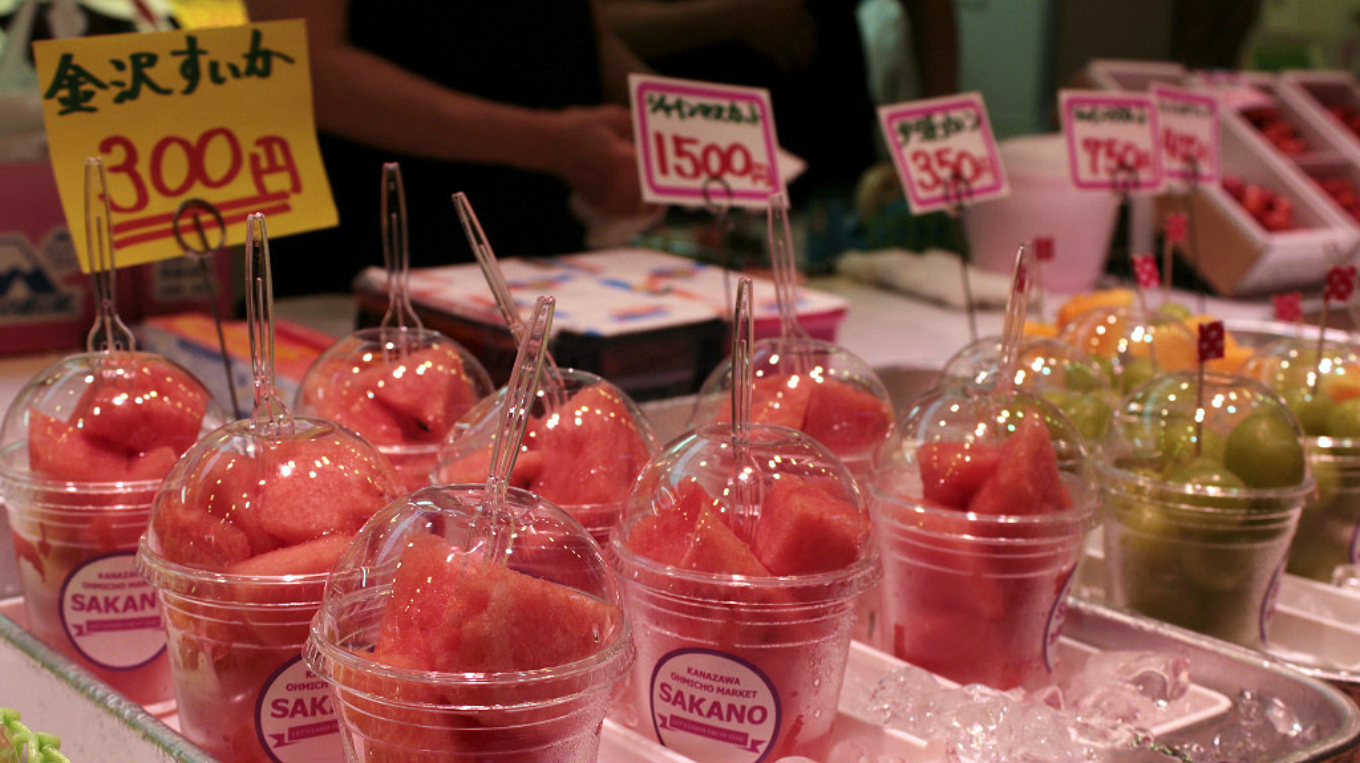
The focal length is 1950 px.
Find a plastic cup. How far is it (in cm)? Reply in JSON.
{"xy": [752, 617], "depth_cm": 70.3}
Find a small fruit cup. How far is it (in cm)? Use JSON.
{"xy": [472, 634], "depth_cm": 61.8}
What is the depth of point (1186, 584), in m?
0.91
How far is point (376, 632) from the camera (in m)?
0.65
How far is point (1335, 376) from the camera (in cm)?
104.9
